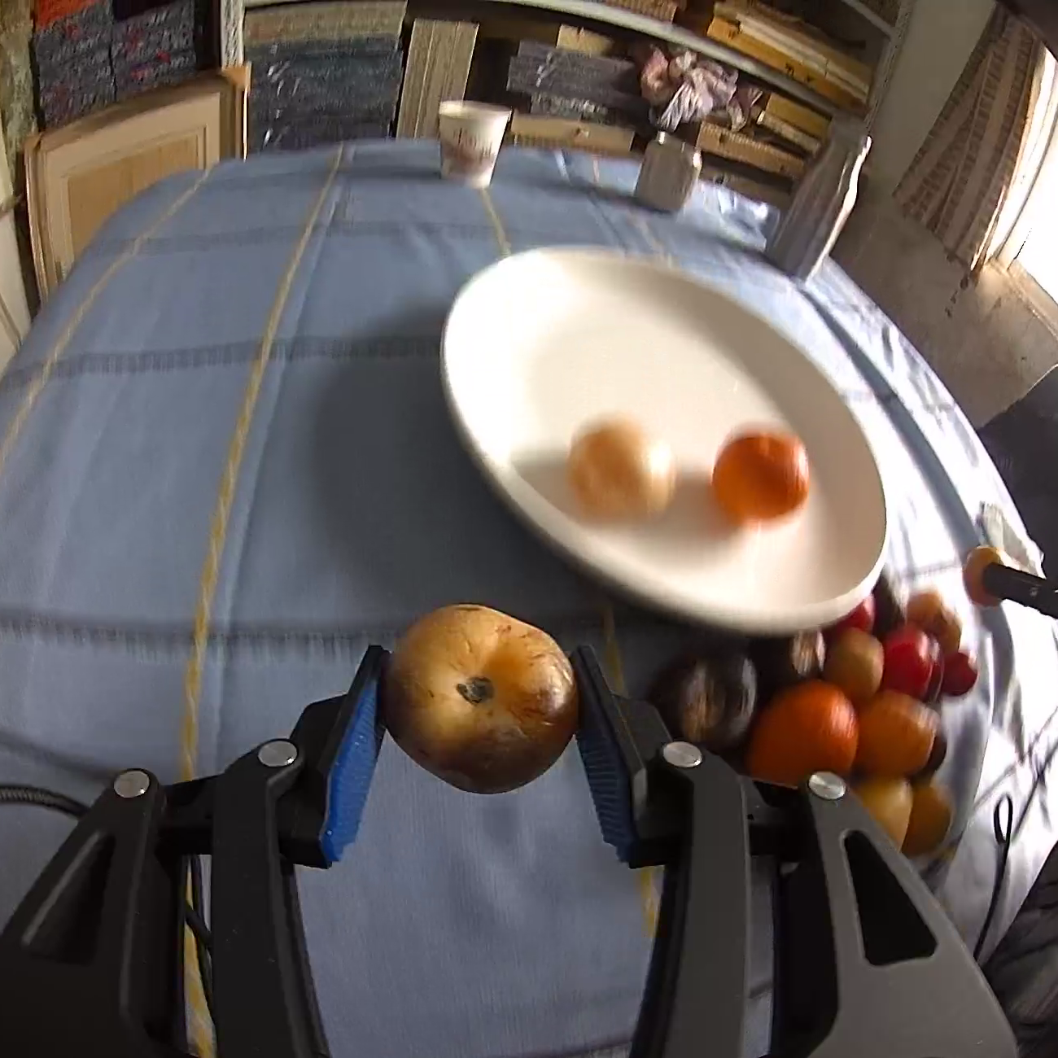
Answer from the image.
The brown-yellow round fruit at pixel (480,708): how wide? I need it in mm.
43 millimeters.
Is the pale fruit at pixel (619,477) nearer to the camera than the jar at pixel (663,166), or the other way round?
The pale fruit.
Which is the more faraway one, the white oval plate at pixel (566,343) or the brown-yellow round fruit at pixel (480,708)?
The white oval plate.
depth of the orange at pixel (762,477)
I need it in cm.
19.0 centimeters.
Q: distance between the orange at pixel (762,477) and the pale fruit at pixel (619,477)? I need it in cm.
6.8 centimeters.
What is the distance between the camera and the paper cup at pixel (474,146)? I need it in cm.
38.6 centimeters.
